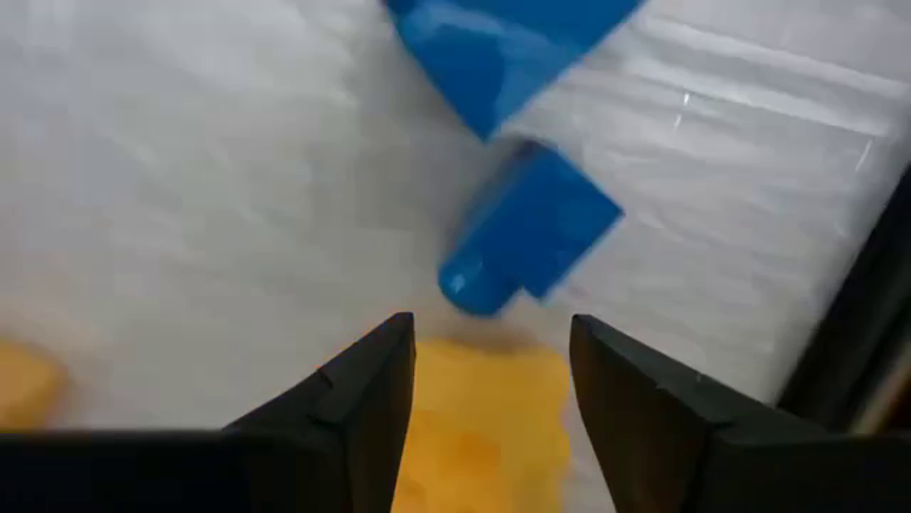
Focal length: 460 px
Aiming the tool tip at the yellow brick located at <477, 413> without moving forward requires 0.3 cm left and 4.2 cm down.
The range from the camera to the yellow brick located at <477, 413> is 14.4 cm.
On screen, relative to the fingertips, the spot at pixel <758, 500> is lower.
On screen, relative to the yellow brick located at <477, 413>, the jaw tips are higher.
